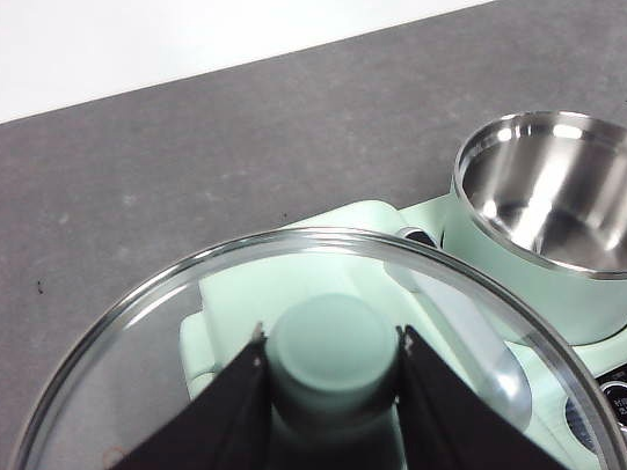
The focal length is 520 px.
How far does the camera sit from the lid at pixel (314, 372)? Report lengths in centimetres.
Somewhere near 10.6 centimetres.

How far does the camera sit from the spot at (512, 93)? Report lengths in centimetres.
Somewhere near 65.1 centimetres.

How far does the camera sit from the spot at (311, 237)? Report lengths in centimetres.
Somewhere near 19.4 centimetres.

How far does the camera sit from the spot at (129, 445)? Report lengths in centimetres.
Somewhere near 15.2 centimetres.

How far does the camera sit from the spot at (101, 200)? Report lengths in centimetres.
Somewhere near 55.6 centimetres.

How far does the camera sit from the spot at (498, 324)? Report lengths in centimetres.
Somewhere near 17.5 centimetres.

